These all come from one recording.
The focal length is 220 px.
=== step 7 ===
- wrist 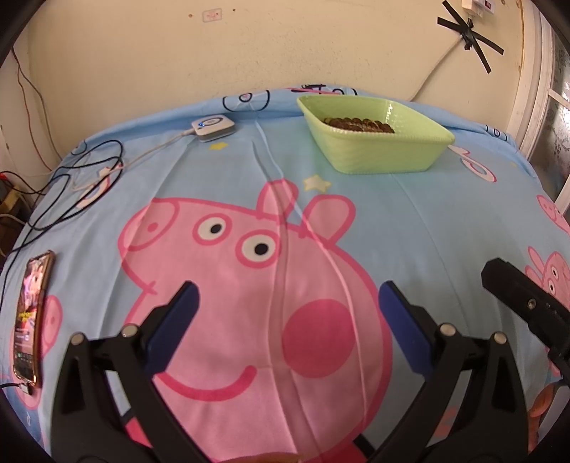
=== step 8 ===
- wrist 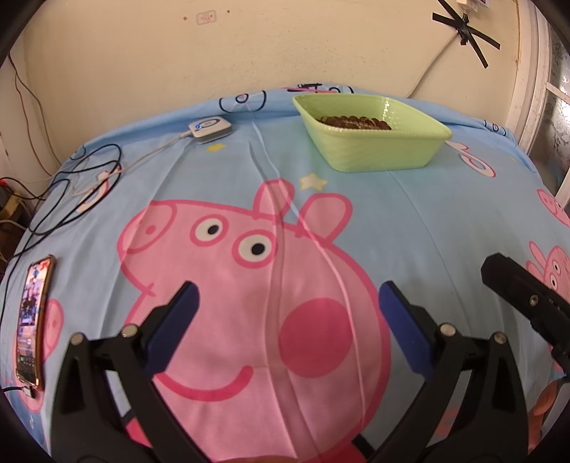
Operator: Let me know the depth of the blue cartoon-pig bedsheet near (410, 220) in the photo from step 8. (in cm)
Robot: 16.9 cm.
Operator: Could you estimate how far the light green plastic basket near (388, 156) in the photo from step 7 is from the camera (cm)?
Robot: 19.8 cm.
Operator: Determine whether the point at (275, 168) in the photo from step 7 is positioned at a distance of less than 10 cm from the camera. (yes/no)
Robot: No.
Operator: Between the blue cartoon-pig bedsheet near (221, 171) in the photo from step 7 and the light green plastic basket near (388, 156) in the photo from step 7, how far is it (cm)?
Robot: 17.7 cm.
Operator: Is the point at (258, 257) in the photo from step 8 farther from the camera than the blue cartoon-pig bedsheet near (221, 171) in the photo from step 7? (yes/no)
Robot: No.
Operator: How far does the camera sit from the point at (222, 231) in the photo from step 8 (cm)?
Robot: 17.2 cm.
